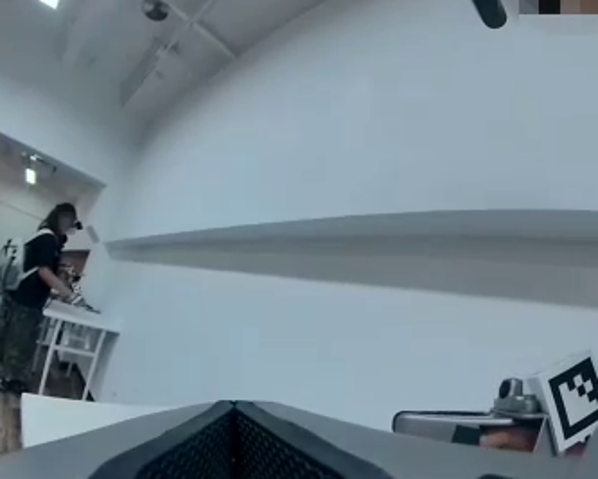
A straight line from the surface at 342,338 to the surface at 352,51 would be 118.0 centimetres long.
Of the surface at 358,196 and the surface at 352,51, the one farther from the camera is the surface at 352,51.
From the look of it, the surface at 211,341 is 112.8 centimetres from the camera.
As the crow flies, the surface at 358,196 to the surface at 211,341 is 87.9 centimetres.
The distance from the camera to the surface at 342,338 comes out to 82.6 centimetres.
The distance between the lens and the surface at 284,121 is 119.2 centimetres.
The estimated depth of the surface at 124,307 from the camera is 179.2 centimetres.
